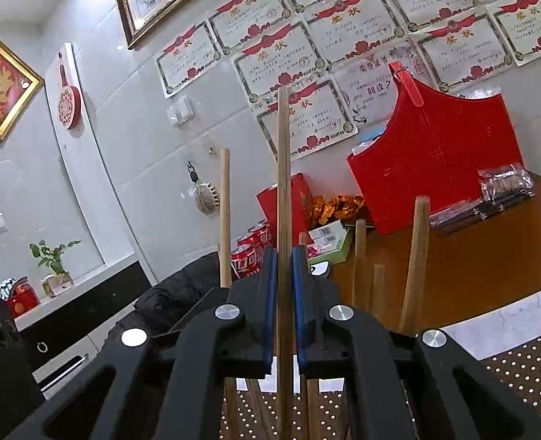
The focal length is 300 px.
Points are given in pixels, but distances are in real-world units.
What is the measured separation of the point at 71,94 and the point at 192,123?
739 millimetres

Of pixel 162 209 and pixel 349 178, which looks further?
pixel 162 209

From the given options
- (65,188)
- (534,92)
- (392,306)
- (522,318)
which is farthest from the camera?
(65,188)

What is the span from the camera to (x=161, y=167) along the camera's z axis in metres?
1.13

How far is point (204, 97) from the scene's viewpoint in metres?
0.95

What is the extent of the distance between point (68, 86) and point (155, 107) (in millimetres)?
596

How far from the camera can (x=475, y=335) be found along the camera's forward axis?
0.26 metres

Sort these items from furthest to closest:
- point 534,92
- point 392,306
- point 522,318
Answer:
point 534,92
point 392,306
point 522,318

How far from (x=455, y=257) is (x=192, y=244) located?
0.98 m

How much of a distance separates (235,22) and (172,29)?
0.27 metres

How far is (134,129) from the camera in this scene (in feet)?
3.69

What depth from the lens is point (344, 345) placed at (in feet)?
0.24

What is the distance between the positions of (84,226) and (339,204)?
1.35 meters

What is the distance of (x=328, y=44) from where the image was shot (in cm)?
74.7

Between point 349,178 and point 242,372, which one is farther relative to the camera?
point 349,178

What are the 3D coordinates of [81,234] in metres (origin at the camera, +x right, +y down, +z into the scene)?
(-1.011, 0.111, 1.383)

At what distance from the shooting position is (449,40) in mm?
611

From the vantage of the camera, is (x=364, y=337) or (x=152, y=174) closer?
(x=364, y=337)

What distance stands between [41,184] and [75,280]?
532 millimetres

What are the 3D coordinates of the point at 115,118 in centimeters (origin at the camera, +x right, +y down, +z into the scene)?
(-69.8, -42.8, 115.1)

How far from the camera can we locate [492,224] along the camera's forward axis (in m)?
0.44

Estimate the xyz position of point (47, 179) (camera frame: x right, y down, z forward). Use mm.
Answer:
(-1188, -163, 1263)

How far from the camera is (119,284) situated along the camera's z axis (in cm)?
119.2
